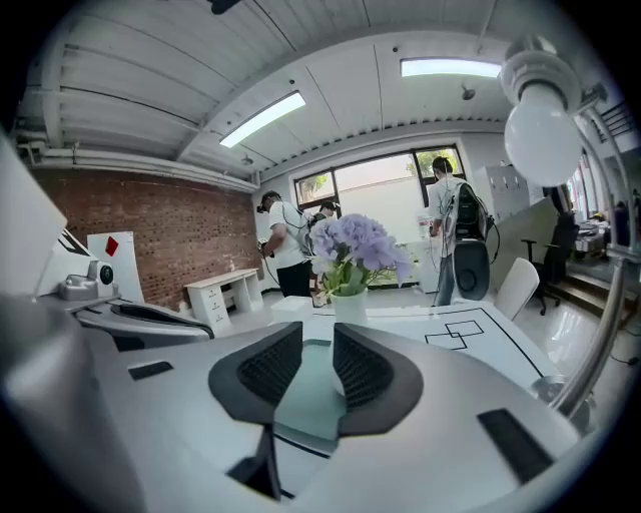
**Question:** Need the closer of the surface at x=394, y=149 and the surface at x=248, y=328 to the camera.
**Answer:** The surface at x=248, y=328.

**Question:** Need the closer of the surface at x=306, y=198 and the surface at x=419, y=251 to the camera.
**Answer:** The surface at x=419, y=251.

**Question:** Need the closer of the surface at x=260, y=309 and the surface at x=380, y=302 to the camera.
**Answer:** The surface at x=380, y=302.

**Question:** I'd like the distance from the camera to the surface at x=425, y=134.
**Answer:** 1.96 m.

